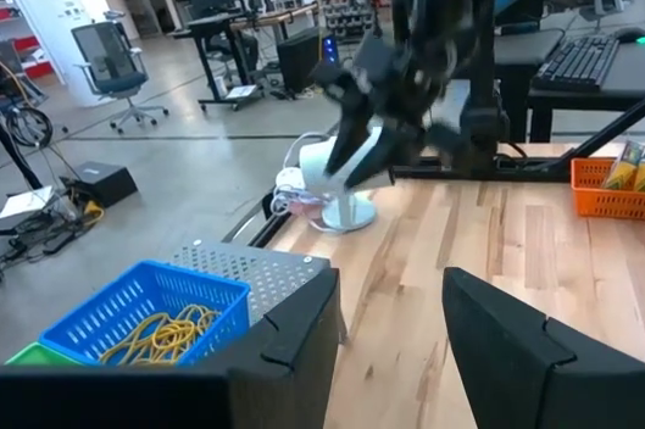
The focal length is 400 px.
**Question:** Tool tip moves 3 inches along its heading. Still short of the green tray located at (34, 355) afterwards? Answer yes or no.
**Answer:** yes

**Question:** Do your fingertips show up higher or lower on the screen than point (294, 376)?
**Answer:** higher

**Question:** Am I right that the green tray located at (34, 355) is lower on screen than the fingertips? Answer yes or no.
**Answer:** yes

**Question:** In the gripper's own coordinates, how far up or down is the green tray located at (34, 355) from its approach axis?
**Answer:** down by 6.8 inches

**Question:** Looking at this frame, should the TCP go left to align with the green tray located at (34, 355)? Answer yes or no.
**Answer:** yes

